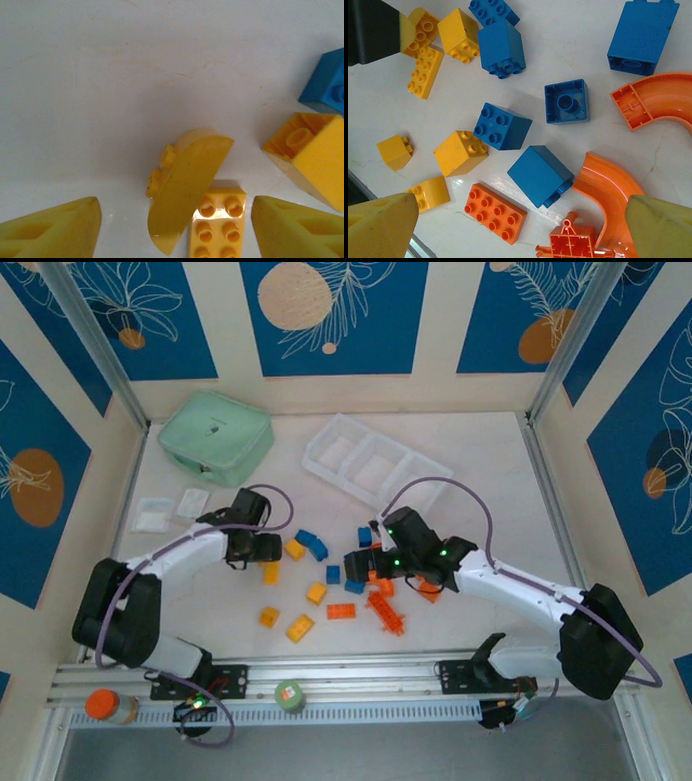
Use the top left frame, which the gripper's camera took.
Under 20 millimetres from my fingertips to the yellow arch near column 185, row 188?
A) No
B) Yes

B

